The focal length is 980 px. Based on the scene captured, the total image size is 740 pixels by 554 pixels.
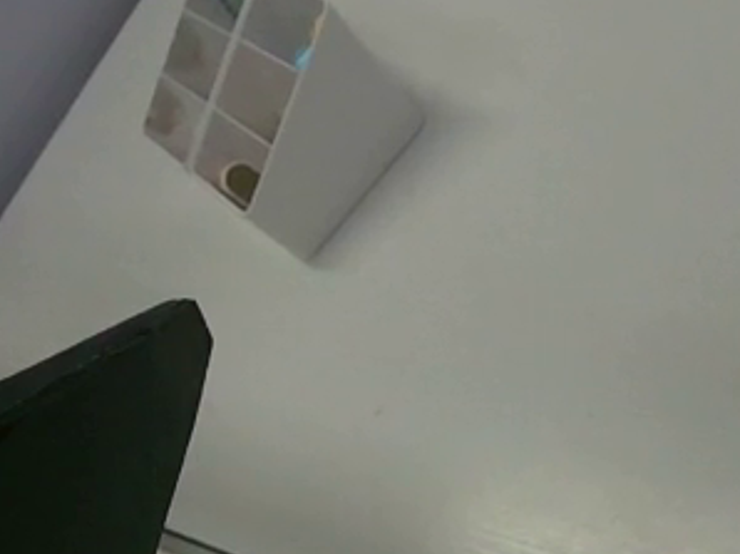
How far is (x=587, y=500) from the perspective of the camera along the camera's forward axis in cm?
52.1

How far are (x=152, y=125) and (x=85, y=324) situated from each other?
0.574ft

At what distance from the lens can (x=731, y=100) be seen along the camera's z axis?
589 millimetres

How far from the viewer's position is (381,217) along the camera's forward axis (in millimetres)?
717

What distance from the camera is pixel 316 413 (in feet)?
2.17

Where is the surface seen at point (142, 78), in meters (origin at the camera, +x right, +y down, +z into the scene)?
(-0.225, -0.201, 1.009)

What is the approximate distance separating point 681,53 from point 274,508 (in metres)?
0.40

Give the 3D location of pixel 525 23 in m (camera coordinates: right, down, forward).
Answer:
(0.119, -0.195, 0.733)

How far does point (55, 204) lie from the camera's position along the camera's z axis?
3.206 ft

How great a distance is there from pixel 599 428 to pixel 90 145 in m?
0.65

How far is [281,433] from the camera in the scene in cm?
67.1

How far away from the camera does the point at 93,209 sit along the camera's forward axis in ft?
3.08

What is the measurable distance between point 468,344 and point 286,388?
0.14 metres

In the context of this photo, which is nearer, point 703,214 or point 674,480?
point 674,480

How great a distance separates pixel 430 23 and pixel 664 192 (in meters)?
0.29

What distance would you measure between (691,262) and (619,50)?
0.19 metres

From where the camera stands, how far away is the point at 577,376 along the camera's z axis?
0.56 meters

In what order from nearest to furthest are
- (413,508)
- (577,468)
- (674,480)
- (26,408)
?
(26,408) < (674,480) < (577,468) < (413,508)

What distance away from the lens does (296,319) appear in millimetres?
717

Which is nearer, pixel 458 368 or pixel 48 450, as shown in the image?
pixel 48 450

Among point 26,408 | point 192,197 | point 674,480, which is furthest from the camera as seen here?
point 192,197

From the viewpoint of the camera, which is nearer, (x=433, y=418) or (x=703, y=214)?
(x=703, y=214)

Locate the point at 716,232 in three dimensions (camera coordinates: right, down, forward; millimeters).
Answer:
(203, -26, 551)
